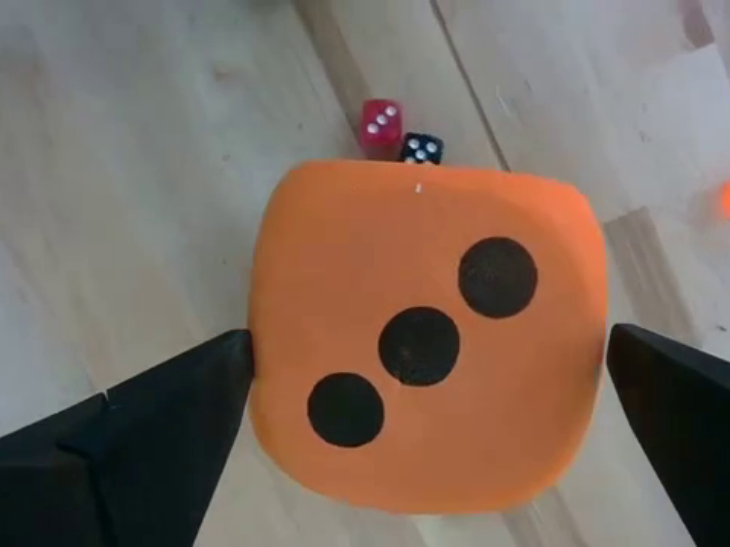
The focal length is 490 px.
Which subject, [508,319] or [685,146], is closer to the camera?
[508,319]

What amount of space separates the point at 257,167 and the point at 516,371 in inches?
4.70

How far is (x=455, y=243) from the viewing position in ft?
0.34

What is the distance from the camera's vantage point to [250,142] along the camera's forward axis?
18.0cm

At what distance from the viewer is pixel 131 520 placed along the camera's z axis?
69 millimetres

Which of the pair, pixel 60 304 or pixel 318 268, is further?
pixel 60 304

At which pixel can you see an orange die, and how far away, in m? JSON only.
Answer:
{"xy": [429, 357], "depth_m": 0.105}

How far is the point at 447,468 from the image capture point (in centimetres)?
10.8

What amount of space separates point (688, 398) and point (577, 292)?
0.03 metres

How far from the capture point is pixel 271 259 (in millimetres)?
107

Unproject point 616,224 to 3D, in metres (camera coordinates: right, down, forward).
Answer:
(0.093, -0.018, 0.177)

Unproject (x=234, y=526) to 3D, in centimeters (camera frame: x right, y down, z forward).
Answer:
(-5.1, 10.0, 19.9)

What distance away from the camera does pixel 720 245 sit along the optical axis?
17.5cm

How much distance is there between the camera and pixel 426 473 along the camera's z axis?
0.357 feet

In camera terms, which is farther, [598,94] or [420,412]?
[598,94]

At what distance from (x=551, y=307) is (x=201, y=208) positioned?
13.1 centimetres

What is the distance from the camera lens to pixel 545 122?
0.569 feet

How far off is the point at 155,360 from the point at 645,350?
16.7cm
